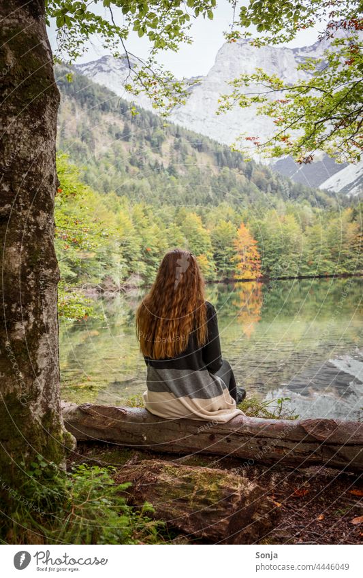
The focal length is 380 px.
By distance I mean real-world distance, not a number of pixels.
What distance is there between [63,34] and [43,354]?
460 cm

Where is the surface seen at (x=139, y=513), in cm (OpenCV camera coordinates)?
(-26, 143, 244)

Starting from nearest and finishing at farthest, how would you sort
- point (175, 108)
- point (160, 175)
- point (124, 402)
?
point (175, 108) → point (124, 402) → point (160, 175)

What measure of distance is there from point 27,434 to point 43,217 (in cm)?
141

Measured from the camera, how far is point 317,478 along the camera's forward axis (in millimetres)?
3113

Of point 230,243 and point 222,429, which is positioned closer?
point 222,429

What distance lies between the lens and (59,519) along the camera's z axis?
2.18 m

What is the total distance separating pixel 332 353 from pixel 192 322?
9795 mm

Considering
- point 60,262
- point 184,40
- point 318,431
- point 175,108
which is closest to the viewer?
point 318,431

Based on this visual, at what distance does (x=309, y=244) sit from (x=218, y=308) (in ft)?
18.2

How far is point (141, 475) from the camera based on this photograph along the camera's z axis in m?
2.67

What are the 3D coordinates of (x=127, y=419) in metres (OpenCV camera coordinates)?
(-0.51, 1.24, 3.66)

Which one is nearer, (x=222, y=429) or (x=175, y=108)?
(x=222, y=429)

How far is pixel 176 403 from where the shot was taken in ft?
11.2

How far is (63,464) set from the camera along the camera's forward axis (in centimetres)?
260

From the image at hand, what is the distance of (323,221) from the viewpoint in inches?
694

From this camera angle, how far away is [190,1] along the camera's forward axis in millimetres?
3865

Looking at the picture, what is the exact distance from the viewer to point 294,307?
2208 cm

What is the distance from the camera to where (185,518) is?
7.70 ft

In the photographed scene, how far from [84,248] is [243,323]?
11.4m

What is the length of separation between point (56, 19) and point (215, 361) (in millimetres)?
3698

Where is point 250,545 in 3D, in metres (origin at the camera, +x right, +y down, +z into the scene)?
(0.42, 1.57, 2.35)

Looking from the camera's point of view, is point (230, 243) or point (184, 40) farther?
point (230, 243)
